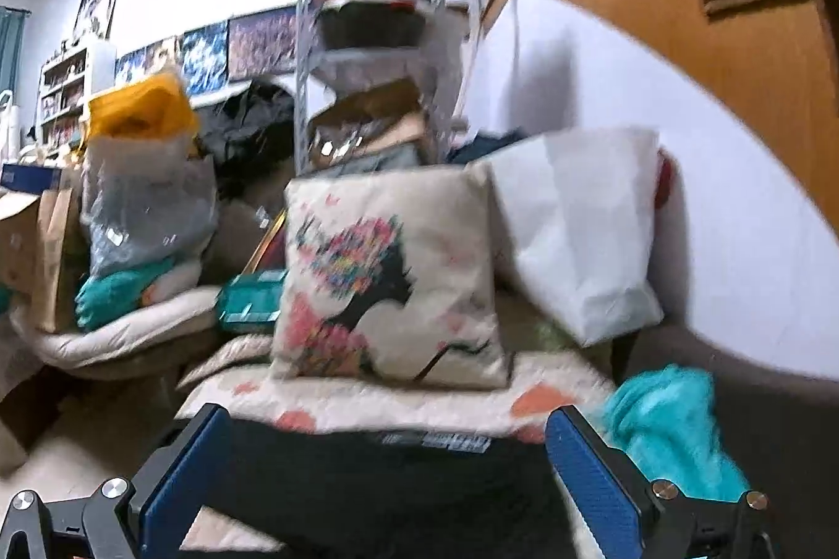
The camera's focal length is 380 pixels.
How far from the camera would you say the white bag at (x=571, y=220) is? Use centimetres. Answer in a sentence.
The distance from the camera to the white bag at (x=571, y=220) is 53.3 centimetres.
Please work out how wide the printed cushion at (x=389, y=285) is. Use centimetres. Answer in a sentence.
The printed cushion at (x=389, y=285) measures 33.7 centimetres across.
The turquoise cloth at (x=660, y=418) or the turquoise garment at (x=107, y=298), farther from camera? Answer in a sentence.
Comparing the turquoise cloth at (x=660, y=418) with the turquoise garment at (x=107, y=298), the object at greater depth is the turquoise garment.
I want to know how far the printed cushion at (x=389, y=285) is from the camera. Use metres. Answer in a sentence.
Looking through the camera, the printed cushion at (x=389, y=285) is about 0.568 metres away.
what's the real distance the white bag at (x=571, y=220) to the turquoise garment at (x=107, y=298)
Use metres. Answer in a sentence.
A straight line from the white bag at (x=571, y=220) to the turquoise garment at (x=107, y=298) would be 0.884 metres long.
